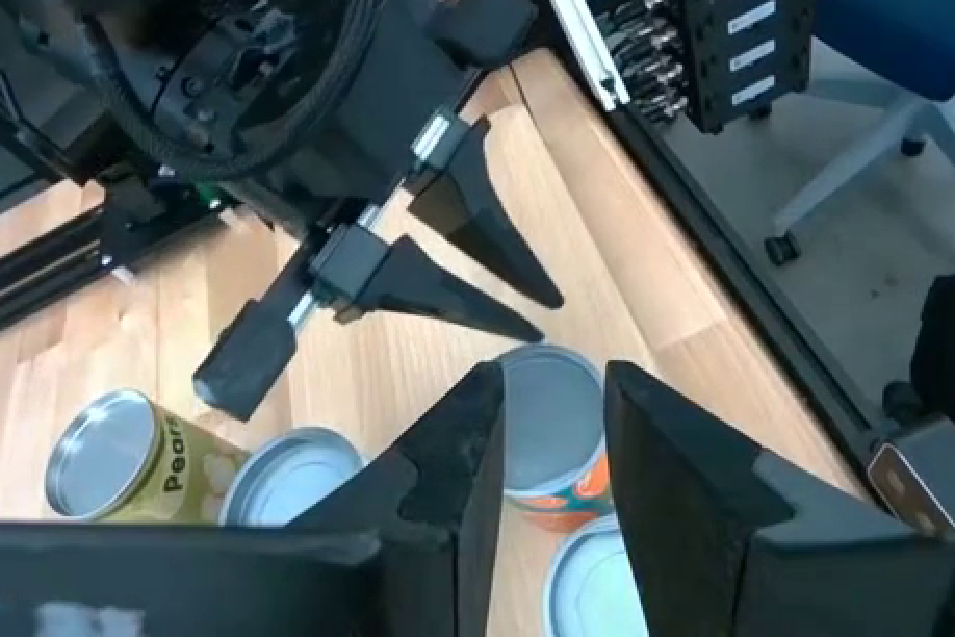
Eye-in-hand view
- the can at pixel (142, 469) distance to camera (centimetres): 33.0
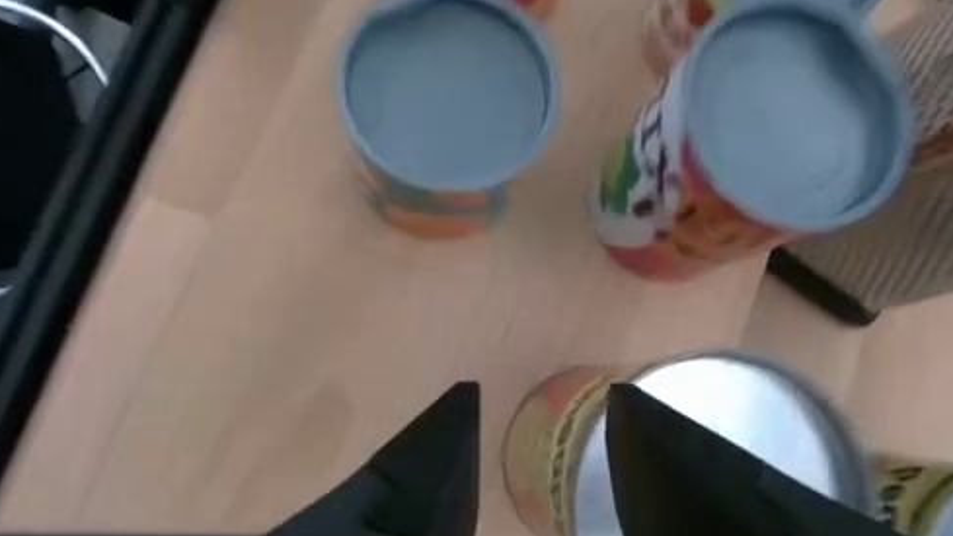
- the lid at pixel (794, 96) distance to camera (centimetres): 17.1
